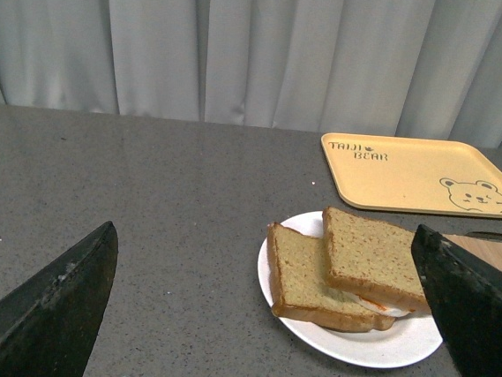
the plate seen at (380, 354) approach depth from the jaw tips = 11.4cm.
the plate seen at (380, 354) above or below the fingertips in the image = Below.
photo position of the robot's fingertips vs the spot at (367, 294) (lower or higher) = Higher.
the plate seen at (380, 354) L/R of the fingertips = Right.
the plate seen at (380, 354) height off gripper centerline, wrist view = Down 23.9cm.
